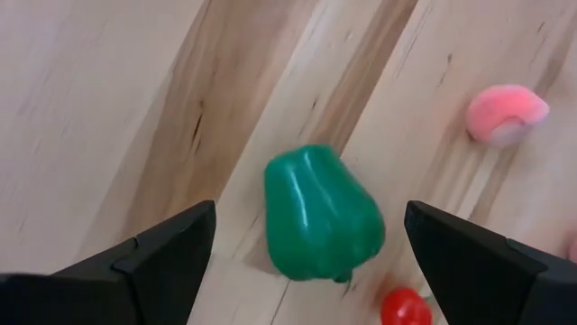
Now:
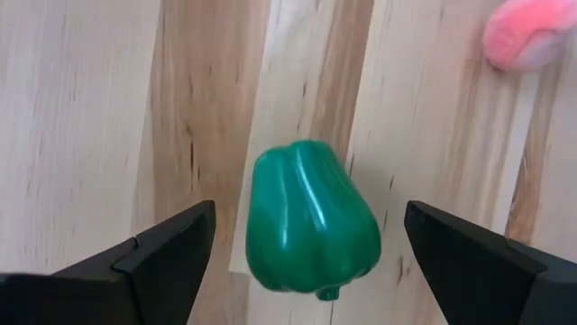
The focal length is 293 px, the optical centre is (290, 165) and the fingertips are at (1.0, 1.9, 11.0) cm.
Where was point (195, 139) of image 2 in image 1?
[204, 113]
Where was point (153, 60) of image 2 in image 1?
[189, 30]
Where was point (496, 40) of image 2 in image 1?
[478, 113]
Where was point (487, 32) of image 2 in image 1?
[472, 106]
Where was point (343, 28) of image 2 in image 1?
[362, 62]
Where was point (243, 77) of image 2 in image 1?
[265, 73]
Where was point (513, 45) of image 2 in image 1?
[490, 121]
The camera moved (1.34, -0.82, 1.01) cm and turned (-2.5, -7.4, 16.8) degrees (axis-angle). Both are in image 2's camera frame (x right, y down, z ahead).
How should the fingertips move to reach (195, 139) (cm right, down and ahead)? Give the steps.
In image 1: (204, 113)
Lens distortion: small
Corrected for the turn = (204, 113) rotated by (2.5, 7.4, -16.8) degrees = (230, 123)
Disparity in x = 230 - 195 = 35 px
Pixels from centre = 230 - 290 = -60 px
Depth = (focal length * move right - pixels from centre * move ahead) / disparity = (293 * 1.34 - (-60) * 1.01) / 35 = (392.62 - (-60.6)) / 35 = 453.22 / 35 = 12.9 cm
Right of the camera = (x - centre x) * depth / focal length = (195 - 290) * 12.9 / 293 = -4.2 cm
Down from the camera = (y - centre y) * depth / focal length = (139 - 165) * 12.9 / 293 = -1.1 cm
From the fingertips = (right, down, depth) - fingertips = (-4.2, -1.1, 12.9) - (1.0, 1.9, 11.0) = (-5.2, -3.0, 1.9) cm
Between the fingers? no
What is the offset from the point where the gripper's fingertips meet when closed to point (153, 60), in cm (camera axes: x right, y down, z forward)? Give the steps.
In image 1: (189, 30)
Lens distortion: small
Corrected for the turn = (189, 30) rotated by (2.5, 7.4, -16.8) degrees = (193, 50)
Disparity in x = 193 - 153 = 40 px
Pixels from centre = 193 - 290 = -97 px
Depth = (focal length * move right - pixels from centre * move ahead) / disparity = (293 * 1.34 - (-97) * 1.01) / 40 = (392.62 - (-97.97)) / 40 = 490.59 / 40 = 12.3 cm
Right of the camera = (x - centre x) * depth / focal length = (153 - 290) * 12.3 / 293 = -5.8 cm
Down from the camera = (y - centre y) * depth / focal length = (60 - 165) * 12.3 / 293 = -4.4 cm
From the fingertips = (right, down, depth) - fingertips = (-5.8, -4.4, 12.3) - (1.0, 1.9, 11.0) = (-6.8, -6.3, 1.3) cm
Between the fingers? no
